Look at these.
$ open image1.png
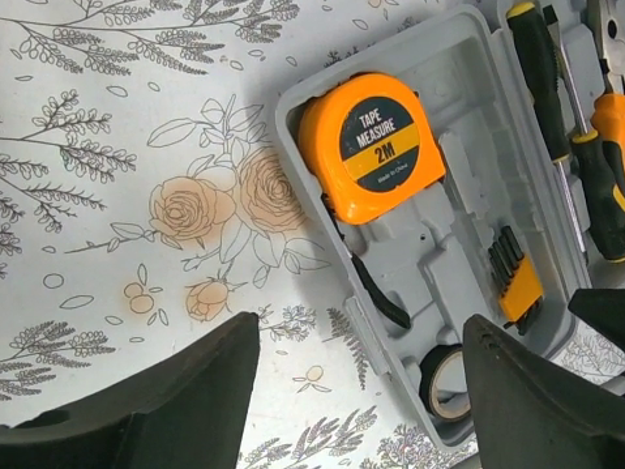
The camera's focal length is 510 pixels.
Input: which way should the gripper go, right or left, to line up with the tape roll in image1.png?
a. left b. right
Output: b
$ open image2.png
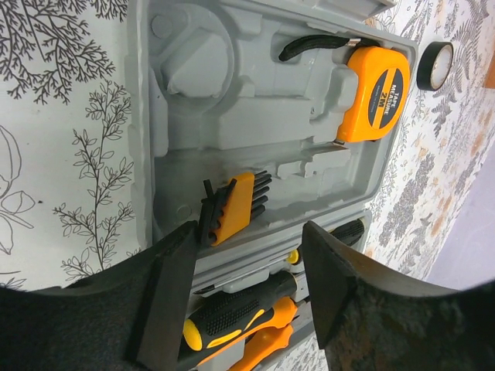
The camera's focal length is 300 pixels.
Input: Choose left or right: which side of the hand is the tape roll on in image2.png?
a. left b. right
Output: b
